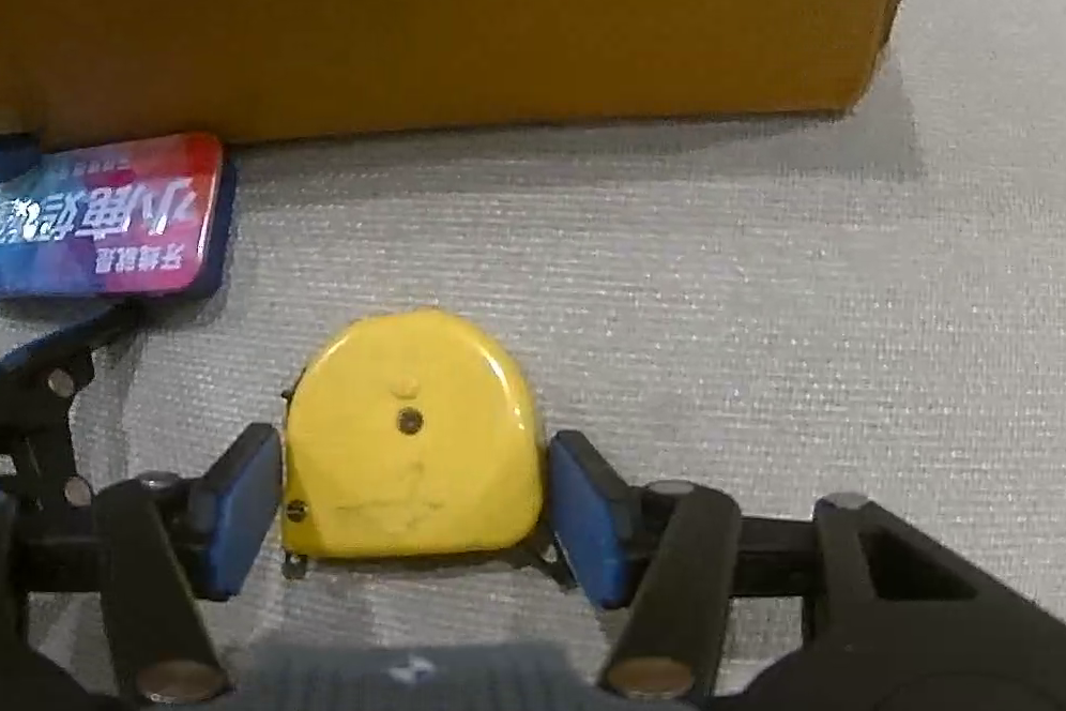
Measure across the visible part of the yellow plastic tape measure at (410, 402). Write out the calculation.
Physical size ≈ 4.3 cm
Endpoints: (408, 310), (415, 561)
Apparent size = √((415 - 408)² + (561 - 310)²) = 251 px
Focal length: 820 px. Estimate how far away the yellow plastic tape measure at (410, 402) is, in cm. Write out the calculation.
Depth = focal length · physical size / apparent size = 820 · 4.3 / 251 = 14.0 cm
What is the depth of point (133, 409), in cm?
19.2
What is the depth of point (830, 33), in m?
0.153
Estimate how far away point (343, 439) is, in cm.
13.8
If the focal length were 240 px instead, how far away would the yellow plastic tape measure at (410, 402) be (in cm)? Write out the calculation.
Depth = focal length · physical size / apparent size = 240 · 4.3 / 251 = 4.1 cm
